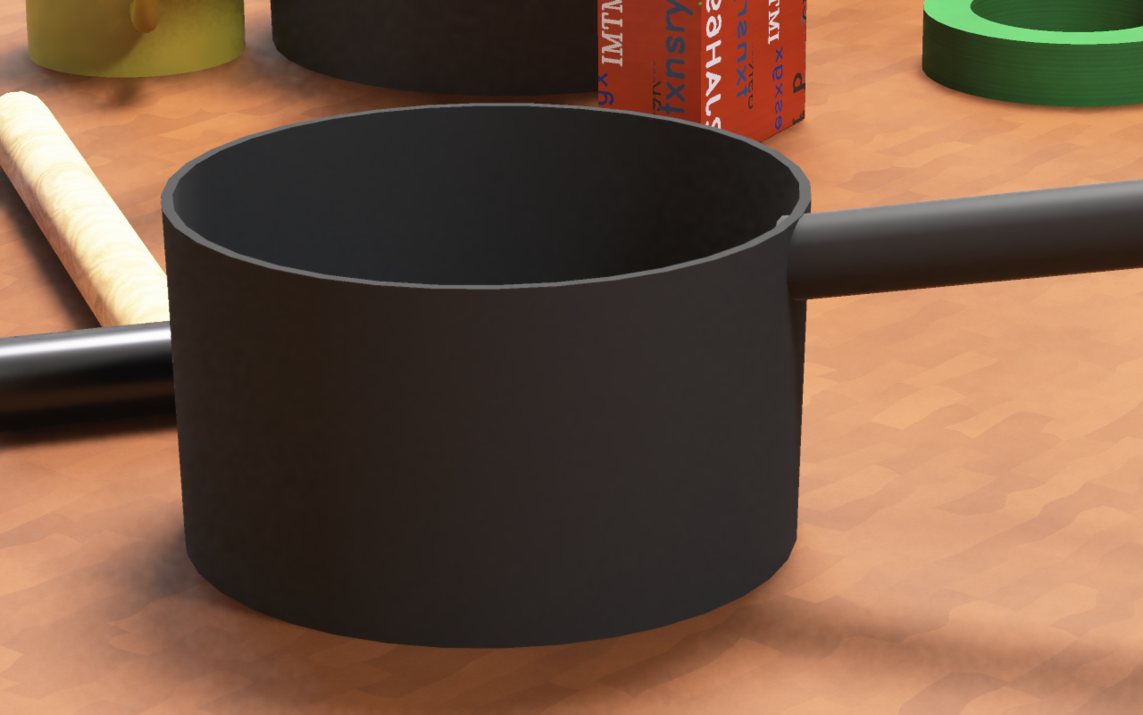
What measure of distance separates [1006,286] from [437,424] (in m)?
0.34

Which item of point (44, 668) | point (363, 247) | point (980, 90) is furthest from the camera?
point (980, 90)

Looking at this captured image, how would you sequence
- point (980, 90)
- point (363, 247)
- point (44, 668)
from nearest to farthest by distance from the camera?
point (44, 668) < point (363, 247) < point (980, 90)

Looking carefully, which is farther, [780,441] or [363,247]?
[363,247]

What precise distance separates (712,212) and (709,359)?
0.382 feet

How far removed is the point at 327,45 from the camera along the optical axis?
147.9 cm

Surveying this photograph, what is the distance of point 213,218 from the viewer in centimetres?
104.0

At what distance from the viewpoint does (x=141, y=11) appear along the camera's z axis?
56.93 inches

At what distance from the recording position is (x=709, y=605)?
0.98 metres

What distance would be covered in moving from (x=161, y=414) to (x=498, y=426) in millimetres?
211

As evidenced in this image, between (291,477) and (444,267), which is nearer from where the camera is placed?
(291,477)

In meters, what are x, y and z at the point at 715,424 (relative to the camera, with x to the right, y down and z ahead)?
(0.036, 0.017, 0.962)

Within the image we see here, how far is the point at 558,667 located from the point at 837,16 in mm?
668

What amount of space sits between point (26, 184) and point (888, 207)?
16.14 inches

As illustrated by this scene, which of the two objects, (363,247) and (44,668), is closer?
(44,668)

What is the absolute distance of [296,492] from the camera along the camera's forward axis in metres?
0.96

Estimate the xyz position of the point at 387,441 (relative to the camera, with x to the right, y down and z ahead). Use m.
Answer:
(-0.045, 0.021, 0.942)

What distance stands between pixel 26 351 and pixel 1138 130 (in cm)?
48.2

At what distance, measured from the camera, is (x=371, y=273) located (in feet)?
3.57

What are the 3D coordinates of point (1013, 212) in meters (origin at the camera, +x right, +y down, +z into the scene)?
(0.110, -0.036, 0.956)

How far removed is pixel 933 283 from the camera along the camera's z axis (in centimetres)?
96.8

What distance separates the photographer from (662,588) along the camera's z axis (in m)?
0.97

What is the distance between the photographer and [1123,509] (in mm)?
1045
